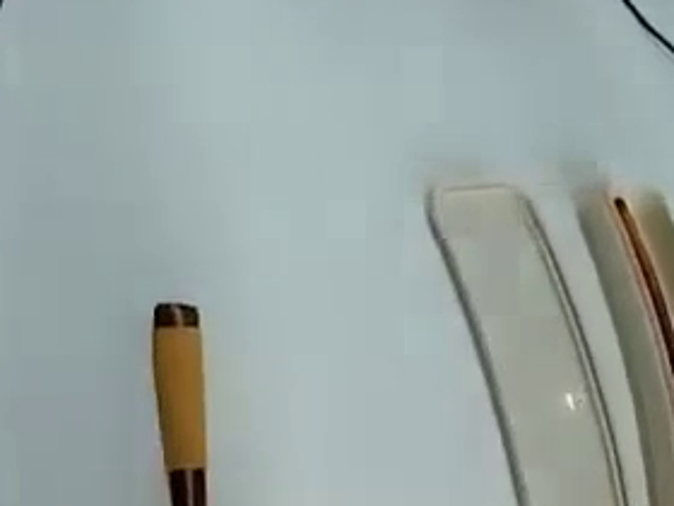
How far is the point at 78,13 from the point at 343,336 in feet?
0.75

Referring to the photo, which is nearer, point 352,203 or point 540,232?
point 352,203

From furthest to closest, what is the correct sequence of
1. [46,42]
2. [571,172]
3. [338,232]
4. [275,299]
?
[571,172] > [46,42] > [338,232] > [275,299]

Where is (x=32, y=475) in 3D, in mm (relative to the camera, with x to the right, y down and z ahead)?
(-94, 70, 128)

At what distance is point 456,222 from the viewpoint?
216 mm

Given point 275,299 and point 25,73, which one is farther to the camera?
point 25,73

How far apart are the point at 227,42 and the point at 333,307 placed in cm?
15.1

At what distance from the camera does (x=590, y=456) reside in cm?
18.1

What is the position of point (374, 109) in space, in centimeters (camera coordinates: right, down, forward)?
(2.0, -6.9, 23.9)

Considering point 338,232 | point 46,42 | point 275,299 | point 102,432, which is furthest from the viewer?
point 46,42

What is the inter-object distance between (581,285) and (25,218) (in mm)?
242

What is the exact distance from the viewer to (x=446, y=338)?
0.19 metres

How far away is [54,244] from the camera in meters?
0.17

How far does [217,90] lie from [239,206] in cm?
6.7

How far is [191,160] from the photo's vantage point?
0.658 feet

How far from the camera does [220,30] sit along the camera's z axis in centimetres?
24.8

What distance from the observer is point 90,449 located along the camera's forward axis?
0.14 m

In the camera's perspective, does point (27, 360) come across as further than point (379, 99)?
No

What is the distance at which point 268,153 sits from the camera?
211 mm

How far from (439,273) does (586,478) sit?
0.10m

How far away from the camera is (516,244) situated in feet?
0.72

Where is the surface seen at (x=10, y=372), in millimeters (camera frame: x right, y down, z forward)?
(-109, 38, 142)

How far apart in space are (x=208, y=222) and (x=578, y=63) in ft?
0.99
